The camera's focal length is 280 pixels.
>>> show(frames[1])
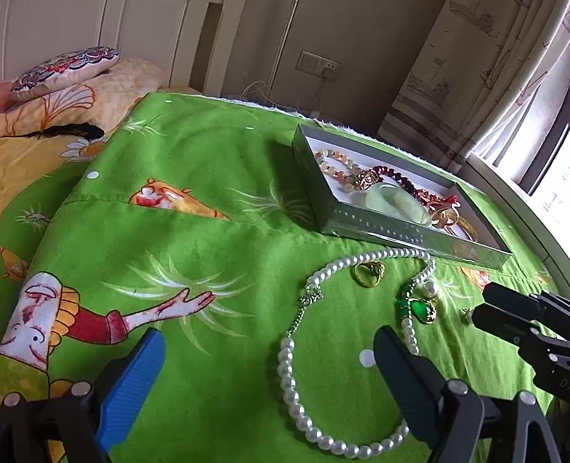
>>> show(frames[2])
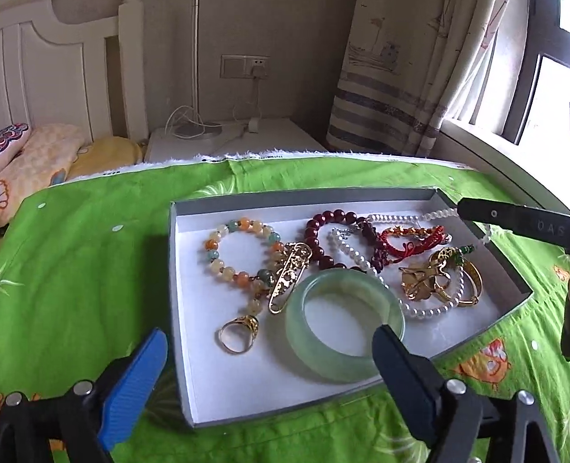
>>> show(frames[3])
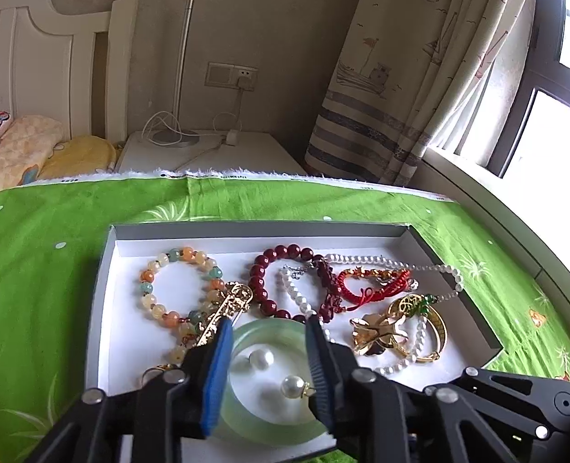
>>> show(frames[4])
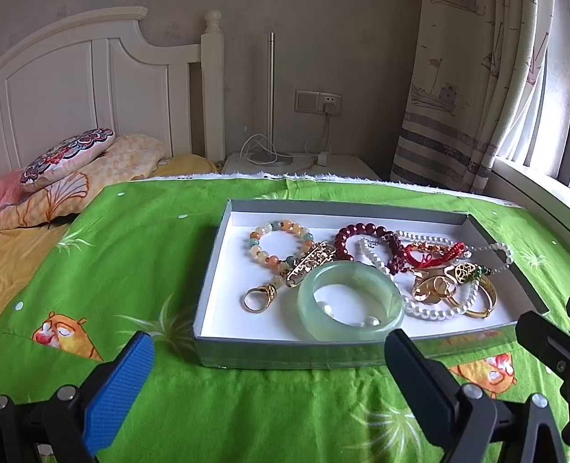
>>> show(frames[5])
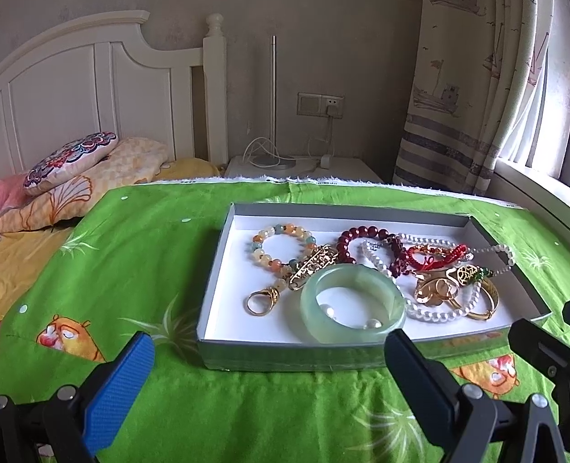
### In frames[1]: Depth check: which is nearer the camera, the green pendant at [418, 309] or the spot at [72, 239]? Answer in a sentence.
In the comparison between the green pendant at [418, 309] and the spot at [72, 239], the closer to the camera is the spot at [72, 239].

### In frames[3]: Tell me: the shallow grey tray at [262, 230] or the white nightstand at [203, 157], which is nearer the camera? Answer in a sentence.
Of the shallow grey tray at [262, 230] and the white nightstand at [203, 157], nearest the camera position is the shallow grey tray.

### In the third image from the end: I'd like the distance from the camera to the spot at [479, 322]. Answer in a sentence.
From the lens, the spot at [479, 322] is about 7.7 inches away.

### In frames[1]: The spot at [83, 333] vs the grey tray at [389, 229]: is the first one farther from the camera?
no

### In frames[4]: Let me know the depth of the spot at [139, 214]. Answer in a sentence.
Relative to the camera, the spot at [139, 214] sits at a depth of 12.1 inches.

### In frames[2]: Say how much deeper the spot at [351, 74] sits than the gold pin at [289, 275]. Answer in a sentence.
The depth offset of the spot at [351, 74] relative to the gold pin at [289, 275] is 20.9 inches.

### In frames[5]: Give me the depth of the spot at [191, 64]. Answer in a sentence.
The depth of the spot at [191, 64] is 32.0 inches.

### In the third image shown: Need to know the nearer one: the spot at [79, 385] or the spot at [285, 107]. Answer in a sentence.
Measured from the camera, the closer of the spot at [79, 385] and the spot at [285, 107] is the spot at [79, 385].

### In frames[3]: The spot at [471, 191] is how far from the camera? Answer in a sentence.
The spot at [471, 191] has a depth from the camera of 19.7 inches.

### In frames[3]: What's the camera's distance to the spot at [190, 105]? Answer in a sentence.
Relative to the camera, the spot at [190, 105] sits at a depth of 33.2 inches.

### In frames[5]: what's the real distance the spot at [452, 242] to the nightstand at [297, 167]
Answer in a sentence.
In the real scene, the spot at [452, 242] and the nightstand at [297, 167] are separated by 26.7 inches, point to point.

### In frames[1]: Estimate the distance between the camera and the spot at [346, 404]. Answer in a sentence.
The spot at [346, 404] appears at a camera distance of 4.8 inches.

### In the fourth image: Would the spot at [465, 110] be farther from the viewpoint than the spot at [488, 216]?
yes

